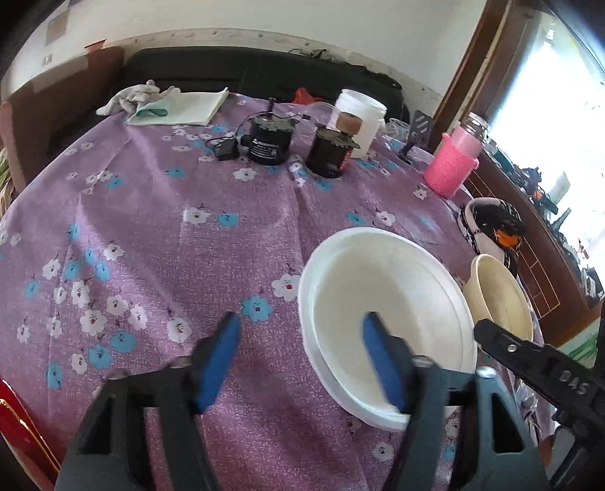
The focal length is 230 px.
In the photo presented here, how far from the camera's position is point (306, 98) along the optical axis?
836 mm

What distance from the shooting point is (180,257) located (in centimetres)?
17.5

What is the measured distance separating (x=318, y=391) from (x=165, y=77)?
157.2 cm

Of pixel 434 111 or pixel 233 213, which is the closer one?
pixel 233 213

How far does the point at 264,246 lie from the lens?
0.663 ft

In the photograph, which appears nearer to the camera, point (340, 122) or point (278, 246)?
point (278, 246)

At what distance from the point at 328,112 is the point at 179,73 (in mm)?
1281

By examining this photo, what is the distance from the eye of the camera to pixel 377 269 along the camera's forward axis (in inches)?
7.29

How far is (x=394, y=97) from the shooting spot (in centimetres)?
112.2

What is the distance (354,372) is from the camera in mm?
153

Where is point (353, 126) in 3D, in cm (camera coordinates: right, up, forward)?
(7.0, 17.2, 27.4)

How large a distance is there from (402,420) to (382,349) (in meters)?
0.055

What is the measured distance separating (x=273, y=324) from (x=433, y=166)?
0.429 meters

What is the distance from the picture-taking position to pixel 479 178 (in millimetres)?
866

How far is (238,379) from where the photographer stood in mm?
129

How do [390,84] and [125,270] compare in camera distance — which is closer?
[125,270]

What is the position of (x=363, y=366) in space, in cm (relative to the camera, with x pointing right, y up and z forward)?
(4.7, -8.5, 15.7)

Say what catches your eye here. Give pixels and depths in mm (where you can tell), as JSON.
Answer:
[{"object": "white jar", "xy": [370, 127], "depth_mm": 332}, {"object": "red plate", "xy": [14, 426]}, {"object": "white bowl", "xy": [386, 301], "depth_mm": 191}, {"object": "cream bowl", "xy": [499, 298]}, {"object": "folded cloth", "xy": [177, 107], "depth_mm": 352}]
